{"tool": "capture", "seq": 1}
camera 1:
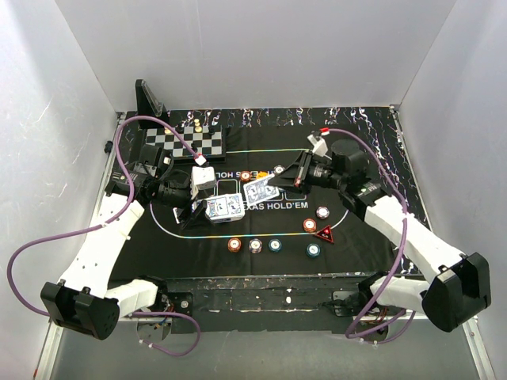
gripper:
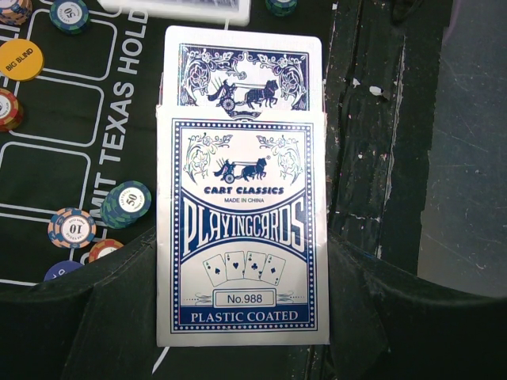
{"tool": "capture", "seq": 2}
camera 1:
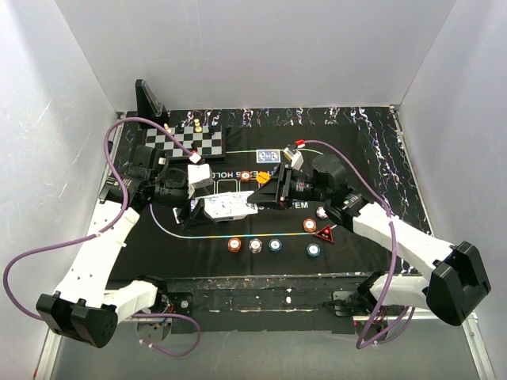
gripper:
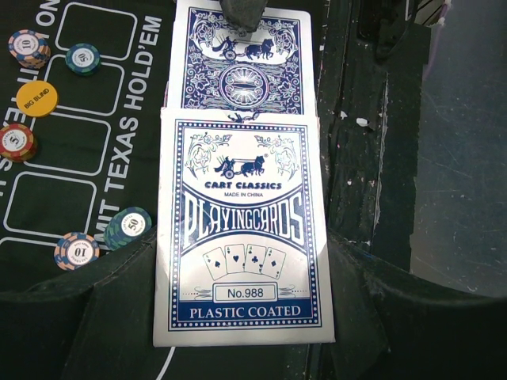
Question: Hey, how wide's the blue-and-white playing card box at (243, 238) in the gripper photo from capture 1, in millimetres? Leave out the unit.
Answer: 62

